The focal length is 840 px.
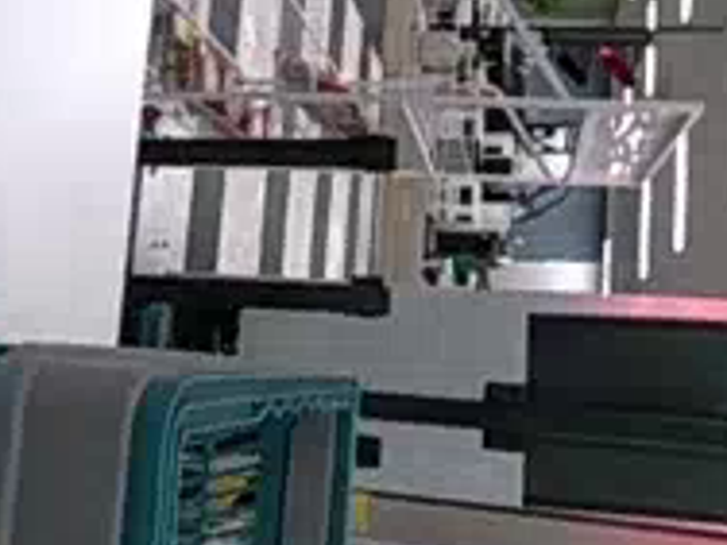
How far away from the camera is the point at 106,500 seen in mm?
236

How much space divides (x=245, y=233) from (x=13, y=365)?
3523 millimetres

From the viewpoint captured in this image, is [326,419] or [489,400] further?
[489,400]

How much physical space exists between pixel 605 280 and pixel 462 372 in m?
4.24

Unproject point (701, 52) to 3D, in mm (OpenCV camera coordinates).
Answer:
(2500, -1650, 6547)

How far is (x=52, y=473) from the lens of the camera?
23.9 centimetres

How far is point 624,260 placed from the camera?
624.5 centimetres

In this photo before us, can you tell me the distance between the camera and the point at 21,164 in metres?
0.58

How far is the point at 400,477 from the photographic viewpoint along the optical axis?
223.5cm

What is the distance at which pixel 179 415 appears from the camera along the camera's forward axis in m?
0.25

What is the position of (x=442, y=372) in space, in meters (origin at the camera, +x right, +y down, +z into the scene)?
(0.202, 0.268, 2.266)

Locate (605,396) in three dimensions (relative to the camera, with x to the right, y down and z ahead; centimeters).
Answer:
(39.0, 20.3, 142.4)

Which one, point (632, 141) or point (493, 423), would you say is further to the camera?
point (632, 141)

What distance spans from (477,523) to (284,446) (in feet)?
5.79

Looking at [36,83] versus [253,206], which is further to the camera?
[253,206]

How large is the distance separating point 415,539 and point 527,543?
0.28m

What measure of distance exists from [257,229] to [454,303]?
1.78 meters

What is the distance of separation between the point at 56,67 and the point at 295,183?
3941 millimetres

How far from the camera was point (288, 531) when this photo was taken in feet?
1.70

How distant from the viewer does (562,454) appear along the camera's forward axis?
144.7 cm

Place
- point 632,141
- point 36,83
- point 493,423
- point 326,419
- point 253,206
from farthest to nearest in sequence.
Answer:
point 253,206 > point 632,141 > point 493,423 > point 36,83 > point 326,419

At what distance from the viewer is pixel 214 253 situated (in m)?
3.35

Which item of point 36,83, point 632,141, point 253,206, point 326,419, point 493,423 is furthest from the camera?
point 253,206
